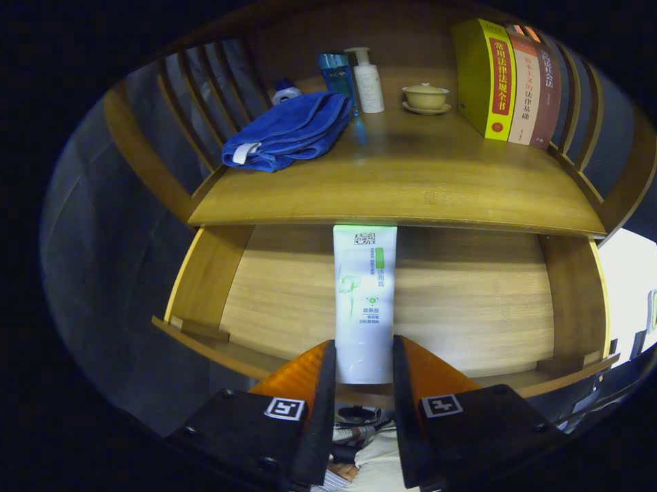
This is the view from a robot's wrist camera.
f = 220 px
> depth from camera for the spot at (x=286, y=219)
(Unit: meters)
0.250 meters.
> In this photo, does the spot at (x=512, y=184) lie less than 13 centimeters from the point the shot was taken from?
No.
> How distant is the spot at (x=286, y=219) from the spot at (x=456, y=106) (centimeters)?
45.2 centimeters.
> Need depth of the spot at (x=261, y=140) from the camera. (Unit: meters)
0.308 meters.
